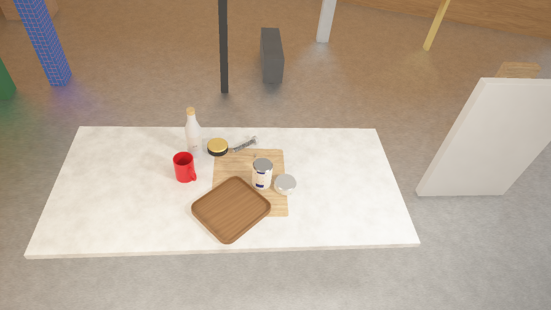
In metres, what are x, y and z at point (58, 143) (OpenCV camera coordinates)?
(-1.437, -0.079, 2.398)

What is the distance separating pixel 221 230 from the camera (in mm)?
1247

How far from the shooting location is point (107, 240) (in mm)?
1191

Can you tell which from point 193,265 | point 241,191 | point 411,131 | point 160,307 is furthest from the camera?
point 411,131

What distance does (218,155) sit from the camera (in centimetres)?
147.7

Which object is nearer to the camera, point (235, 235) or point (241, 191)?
point (235, 235)

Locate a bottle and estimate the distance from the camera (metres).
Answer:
(193,134), 1.375 metres

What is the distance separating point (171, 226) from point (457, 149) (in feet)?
5.291

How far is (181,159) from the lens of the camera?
54.39 inches

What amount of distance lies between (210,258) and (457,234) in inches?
57.38

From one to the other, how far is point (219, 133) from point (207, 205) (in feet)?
1.270

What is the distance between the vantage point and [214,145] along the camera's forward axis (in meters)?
1.480

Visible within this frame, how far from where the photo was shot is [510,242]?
84.81 inches

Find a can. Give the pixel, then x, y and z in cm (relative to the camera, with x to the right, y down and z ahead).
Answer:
(217, 147), at (-23.7, -3.1, 147.4)

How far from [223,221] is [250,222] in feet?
0.313

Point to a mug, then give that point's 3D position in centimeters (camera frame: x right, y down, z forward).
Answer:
[186, 170], at (-32.7, 5.8, 133.3)

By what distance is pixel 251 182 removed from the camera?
1406mm

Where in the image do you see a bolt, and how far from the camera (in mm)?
(251, 142), 1524 mm

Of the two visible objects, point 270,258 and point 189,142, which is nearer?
point 189,142

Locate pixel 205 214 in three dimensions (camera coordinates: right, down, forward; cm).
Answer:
(-24.8, 21.1, 128.6)

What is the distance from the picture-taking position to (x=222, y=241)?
1.205 m
